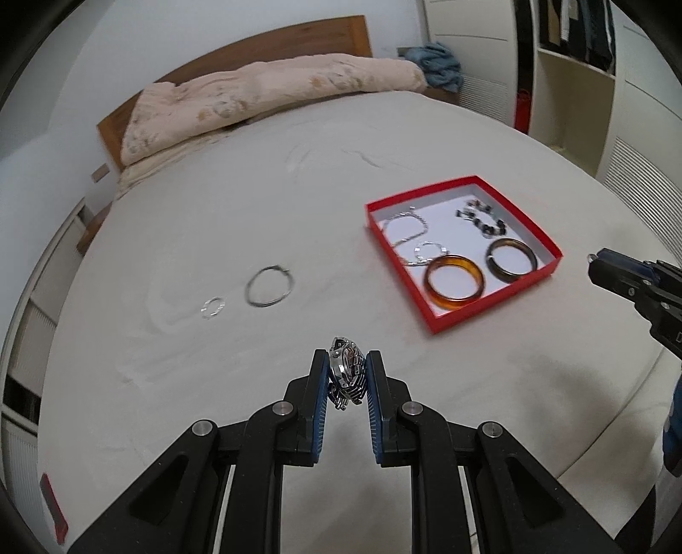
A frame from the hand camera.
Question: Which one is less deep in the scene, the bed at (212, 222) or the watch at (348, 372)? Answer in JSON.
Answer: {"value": "watch"}

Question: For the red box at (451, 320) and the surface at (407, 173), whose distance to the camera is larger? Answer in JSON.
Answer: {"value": "surface at (407, 173)"}

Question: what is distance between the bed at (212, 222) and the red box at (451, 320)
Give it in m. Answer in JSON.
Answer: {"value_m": 0.475}

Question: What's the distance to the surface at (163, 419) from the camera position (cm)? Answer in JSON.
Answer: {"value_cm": 23.8}

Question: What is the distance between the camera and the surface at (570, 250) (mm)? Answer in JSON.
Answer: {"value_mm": 287}

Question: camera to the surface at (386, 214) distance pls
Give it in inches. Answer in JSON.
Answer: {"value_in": 14.5}

